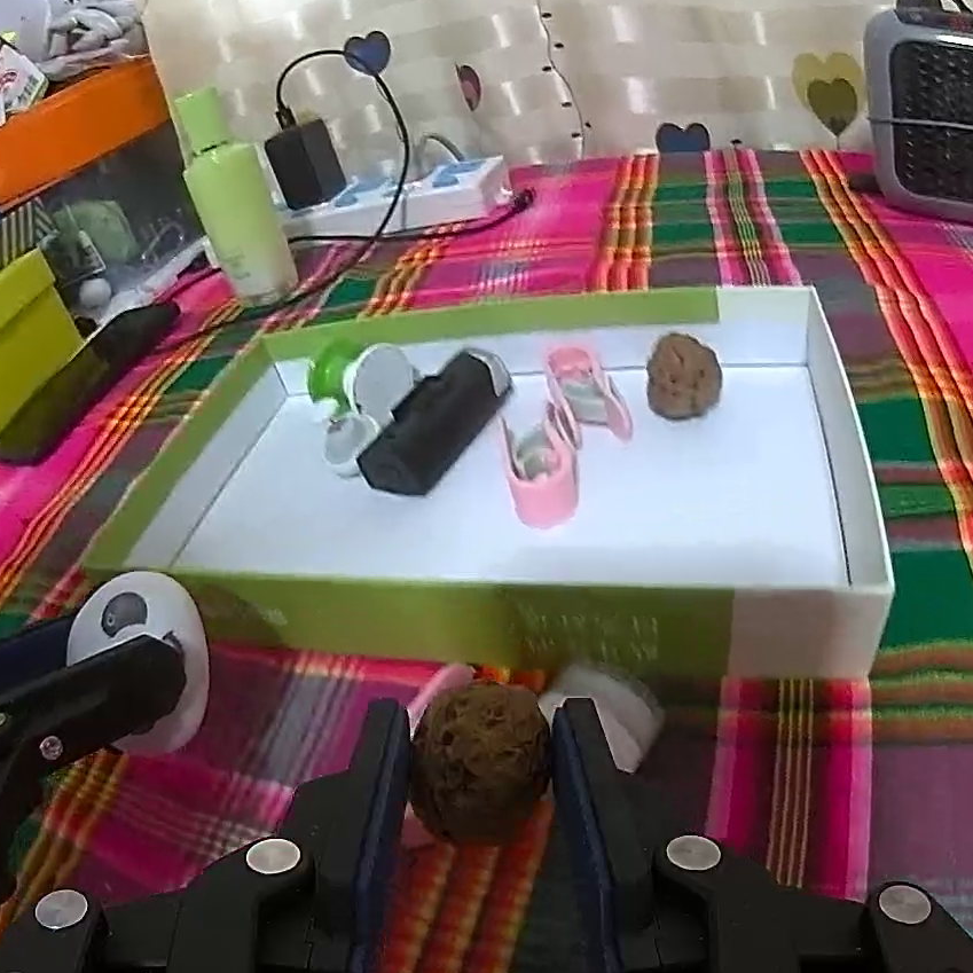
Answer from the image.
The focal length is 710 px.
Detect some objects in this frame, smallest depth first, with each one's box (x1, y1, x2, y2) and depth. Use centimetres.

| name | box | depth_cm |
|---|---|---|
| white green box | [86, 288, 894, 677] | 19.7 |
| pink plastic clip | [500, 400, 579, 528] | 22.4 |
| pink plastic clip | [544, 344, 633, 441] | 25.3 |
| light green bottle | [173, 87, 298, 304] | 37.7 |
| white power strip | [283, 157, 511, 237] | 44.1 |
| black power adapter | [265, 117, 347, 211] | 47.4 |

